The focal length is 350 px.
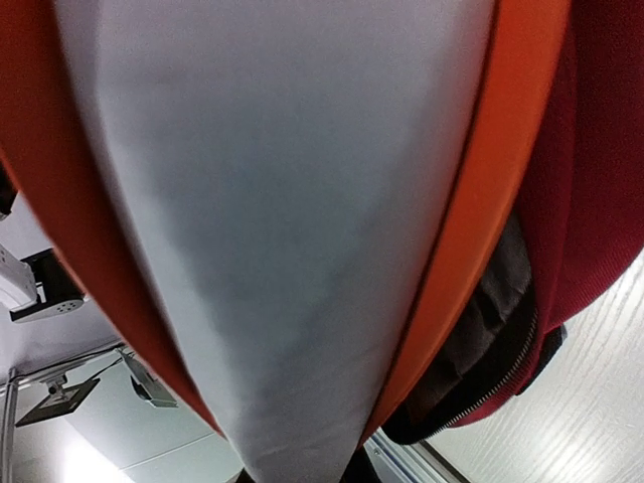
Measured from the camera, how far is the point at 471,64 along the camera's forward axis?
3.9cm

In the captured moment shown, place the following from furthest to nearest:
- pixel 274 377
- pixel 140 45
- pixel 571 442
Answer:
1. pixel 571 442
2. pixel 274 377
3. pixel 140 45

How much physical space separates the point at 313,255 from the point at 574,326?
0.506ft

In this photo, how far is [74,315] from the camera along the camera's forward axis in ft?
2.536

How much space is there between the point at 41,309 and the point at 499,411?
1.836 ft

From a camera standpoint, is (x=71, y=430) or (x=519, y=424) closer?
(x=519, y=424)

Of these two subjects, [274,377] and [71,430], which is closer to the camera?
[274,377]

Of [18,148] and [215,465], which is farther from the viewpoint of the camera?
[215,465]

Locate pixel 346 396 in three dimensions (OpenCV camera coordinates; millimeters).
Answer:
(6, 30, 64)

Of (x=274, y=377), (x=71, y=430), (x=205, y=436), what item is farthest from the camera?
(x=205, y=436)

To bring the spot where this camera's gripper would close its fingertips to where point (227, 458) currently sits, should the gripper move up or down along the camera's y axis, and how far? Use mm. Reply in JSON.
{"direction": "down", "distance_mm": 1318}

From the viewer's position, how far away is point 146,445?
1.514m

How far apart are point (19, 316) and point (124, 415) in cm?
137.6

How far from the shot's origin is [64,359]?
0.790m

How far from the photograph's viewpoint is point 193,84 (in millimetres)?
35

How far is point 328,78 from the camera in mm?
37

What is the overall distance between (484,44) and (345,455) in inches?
3.43

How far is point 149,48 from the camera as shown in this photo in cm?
3.2

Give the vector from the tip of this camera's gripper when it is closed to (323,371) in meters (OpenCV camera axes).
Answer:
(-0.001, -0.029, -0.036)

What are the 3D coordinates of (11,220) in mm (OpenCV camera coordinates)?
(-704, -50, 591)

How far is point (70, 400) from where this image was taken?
75.1 cm

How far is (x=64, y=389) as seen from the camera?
0.804m

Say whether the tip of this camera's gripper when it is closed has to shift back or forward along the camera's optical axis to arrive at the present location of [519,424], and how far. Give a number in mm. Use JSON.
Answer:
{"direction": "forward", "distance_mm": 82}

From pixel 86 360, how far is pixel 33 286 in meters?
0.561

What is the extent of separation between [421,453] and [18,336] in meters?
0.998

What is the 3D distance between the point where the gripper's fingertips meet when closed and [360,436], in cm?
2.3

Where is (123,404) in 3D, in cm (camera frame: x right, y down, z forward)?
(-92.7, 78.2, 138.0)
